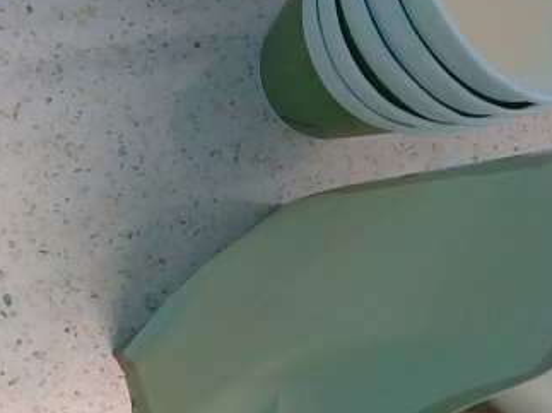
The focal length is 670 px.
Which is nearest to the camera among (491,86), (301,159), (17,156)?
(491,86)

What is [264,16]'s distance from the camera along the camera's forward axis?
1.109 ft

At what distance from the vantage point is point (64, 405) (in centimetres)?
29.9

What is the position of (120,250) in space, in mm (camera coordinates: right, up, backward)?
(-73, -21, -311)

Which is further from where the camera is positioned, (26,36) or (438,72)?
(26,36)

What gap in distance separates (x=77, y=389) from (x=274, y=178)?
13.9cm

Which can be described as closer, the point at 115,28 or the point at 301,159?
the point at 115,28

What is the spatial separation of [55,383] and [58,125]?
0.118 m

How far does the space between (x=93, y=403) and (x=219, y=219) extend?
0.349ft

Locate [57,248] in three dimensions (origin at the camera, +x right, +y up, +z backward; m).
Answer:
(-0.100, -0.019, -0.302)

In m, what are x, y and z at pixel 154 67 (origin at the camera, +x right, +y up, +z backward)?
(-0.057, 0.065, -0.320)

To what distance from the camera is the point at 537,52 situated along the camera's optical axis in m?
0.181

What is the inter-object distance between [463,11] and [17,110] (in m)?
0.206

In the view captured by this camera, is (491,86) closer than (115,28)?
Yes

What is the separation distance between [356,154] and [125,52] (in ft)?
0.409

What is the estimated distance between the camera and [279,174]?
337 mm

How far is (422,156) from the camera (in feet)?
1.189

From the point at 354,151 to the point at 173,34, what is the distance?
0.350 ft

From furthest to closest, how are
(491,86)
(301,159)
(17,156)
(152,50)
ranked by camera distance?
(301,159)
(152,50)
(17,156)
(491,86)

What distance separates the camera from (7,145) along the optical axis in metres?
0.298

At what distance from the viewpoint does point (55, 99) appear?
1.002ft

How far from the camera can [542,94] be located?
0.178 metres

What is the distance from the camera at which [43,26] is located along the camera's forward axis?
1.002 ft
